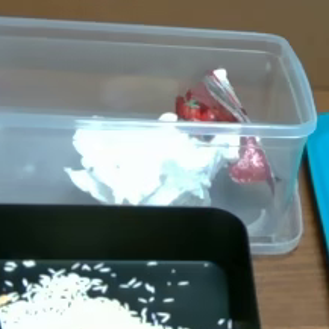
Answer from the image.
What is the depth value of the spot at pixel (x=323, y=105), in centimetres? 56.1 cm
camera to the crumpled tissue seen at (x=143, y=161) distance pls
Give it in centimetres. 31.9 cm
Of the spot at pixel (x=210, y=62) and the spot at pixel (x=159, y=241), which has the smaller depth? the spot at pixel (x=159, y=241)
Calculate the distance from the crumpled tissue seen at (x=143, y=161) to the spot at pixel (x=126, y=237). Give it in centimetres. 5.5 cm
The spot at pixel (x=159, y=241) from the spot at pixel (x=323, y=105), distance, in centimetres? 31.7 cm
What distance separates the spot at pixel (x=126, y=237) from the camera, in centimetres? 33.7 cm
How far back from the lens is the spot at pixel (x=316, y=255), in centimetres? 35.0 cm
